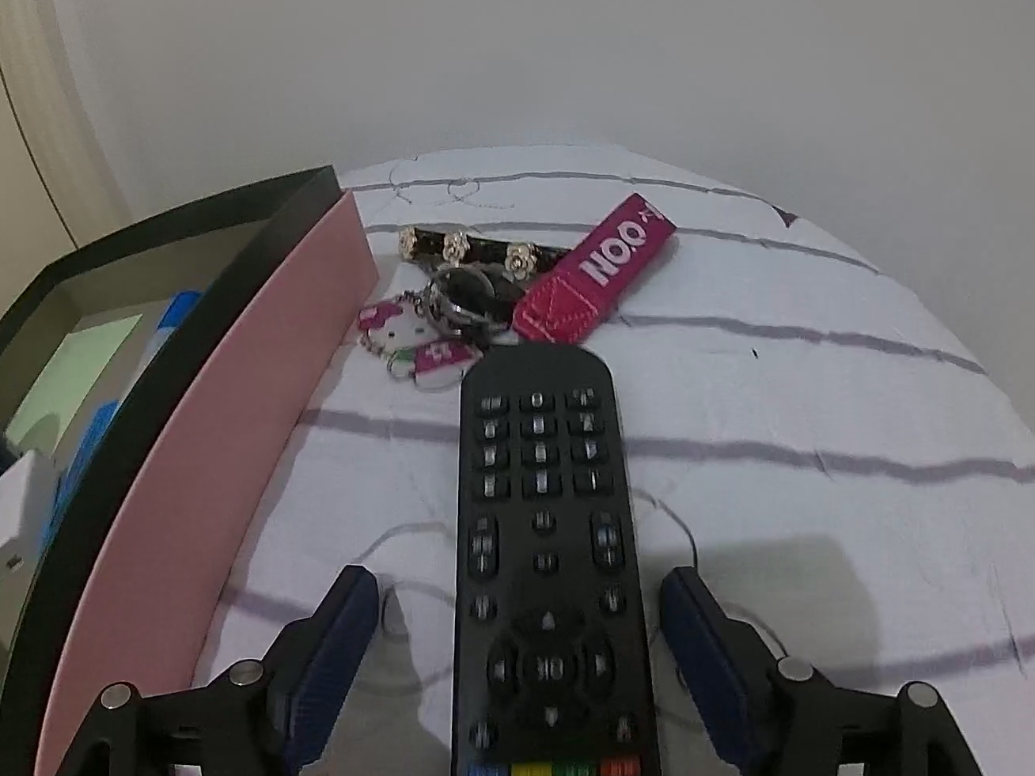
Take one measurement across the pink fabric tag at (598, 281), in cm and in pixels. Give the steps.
True size ≈ 2.8 cm
Edge pixels: (570, 252), (620, 303)
Size in the image = √((620 - 570)² + (303 - 252)²) = 71 px
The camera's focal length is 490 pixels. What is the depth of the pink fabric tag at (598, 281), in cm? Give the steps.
Depth = focal length × true size / size in the image = 490 × 2.8 / 71 = 19.3 cm
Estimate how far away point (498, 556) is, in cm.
11.0
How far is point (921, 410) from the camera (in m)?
0.135
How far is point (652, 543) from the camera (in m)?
0.117
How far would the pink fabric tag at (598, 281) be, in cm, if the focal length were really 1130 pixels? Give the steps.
Depth = focal length × true size / size in the image = 1130 × 2.8 / 71 = 44.6 cm
